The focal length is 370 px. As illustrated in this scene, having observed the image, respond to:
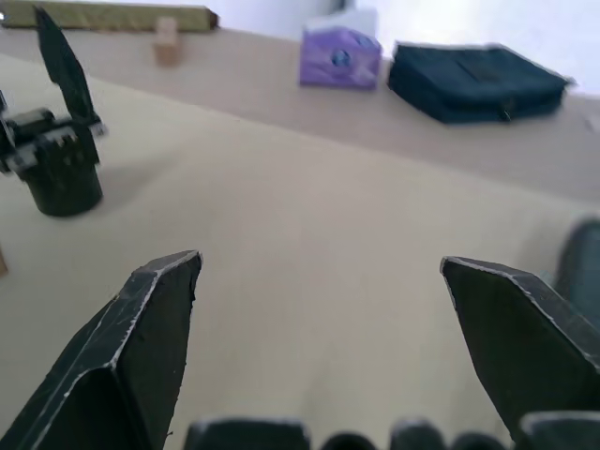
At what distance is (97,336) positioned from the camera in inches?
2.42

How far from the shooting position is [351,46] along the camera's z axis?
522 mm

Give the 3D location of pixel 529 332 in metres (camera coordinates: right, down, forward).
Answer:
(0.042, 0.020, 0.069)

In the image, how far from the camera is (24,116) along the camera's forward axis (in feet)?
0.826

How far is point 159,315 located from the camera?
72 mm

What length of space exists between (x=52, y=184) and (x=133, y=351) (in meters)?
0.255

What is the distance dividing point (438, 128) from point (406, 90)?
9.9cm

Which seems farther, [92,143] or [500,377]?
[92,143]

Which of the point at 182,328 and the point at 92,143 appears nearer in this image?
the point at 182,328

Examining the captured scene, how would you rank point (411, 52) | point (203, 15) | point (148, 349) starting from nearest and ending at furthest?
1. point (148, 349)
2. point (411, 52)
3. point (203, 15)

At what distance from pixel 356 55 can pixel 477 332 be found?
51.8 centimetres

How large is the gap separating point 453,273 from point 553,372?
3.5 cm

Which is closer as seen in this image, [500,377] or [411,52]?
[500,377]

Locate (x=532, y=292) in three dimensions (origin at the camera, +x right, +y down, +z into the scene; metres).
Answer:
(0.044, 0.013, 0.071)

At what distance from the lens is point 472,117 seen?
1.559 ft

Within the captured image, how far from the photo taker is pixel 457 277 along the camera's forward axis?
9.5 cm

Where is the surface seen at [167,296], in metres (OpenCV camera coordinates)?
(-0.028, 0.015, 0.077)

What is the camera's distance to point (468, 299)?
90 mm

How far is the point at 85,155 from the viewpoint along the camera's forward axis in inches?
10.34

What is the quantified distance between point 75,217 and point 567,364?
318 mm

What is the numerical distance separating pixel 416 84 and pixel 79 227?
1.438 feet

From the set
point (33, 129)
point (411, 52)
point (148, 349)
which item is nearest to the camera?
point (148, 349)

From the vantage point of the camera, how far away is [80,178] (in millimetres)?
273
